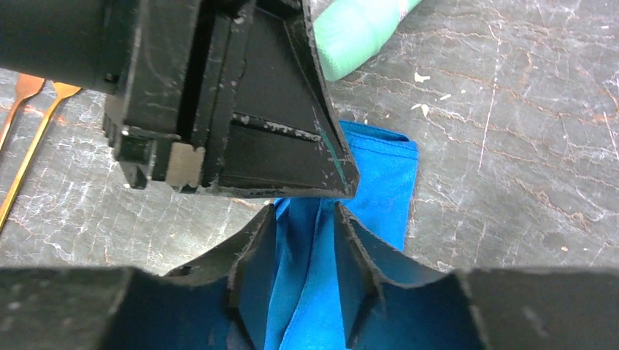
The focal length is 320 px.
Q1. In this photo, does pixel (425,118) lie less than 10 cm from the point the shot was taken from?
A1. no

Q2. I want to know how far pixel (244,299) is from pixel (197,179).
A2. around 3.2 cm

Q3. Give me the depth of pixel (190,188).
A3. around 8.0 cm

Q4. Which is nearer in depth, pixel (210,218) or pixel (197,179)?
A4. pixel (197,179)

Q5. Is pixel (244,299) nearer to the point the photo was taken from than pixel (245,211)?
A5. yes

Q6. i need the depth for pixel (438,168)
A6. around 21.2 cm

